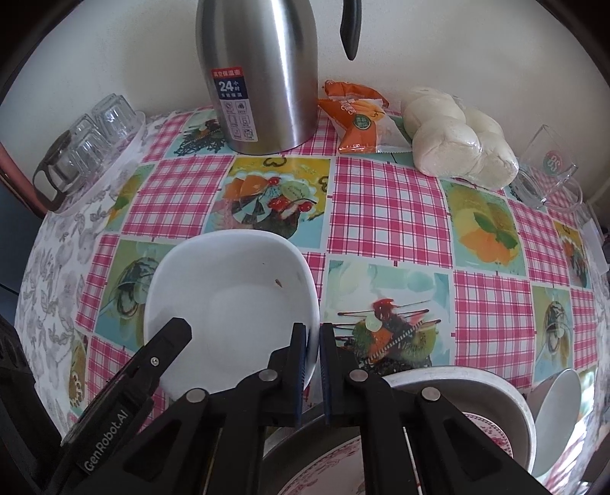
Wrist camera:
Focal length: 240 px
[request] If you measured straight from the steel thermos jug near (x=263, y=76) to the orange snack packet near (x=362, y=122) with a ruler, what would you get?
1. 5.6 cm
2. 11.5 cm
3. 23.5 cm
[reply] 2.
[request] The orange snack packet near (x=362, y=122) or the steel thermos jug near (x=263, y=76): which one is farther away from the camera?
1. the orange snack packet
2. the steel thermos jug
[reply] 1.
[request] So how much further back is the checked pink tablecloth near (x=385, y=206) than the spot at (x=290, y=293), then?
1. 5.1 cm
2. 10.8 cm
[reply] 1.
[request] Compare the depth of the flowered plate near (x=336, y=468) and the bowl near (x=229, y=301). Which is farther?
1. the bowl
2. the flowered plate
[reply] 1.
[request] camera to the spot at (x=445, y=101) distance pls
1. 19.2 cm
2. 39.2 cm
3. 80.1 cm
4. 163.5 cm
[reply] 1.
